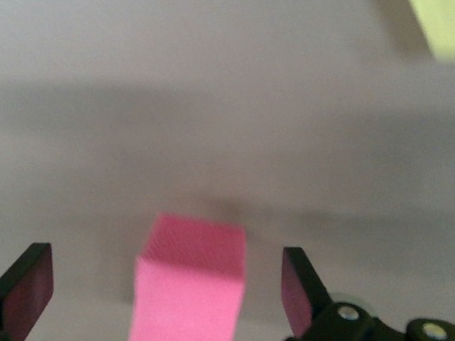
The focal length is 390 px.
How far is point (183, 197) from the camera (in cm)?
26.4
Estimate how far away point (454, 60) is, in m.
0.224
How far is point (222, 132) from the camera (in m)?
0.250
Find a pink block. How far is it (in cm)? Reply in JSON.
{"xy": [189, 297], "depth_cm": 21.1}
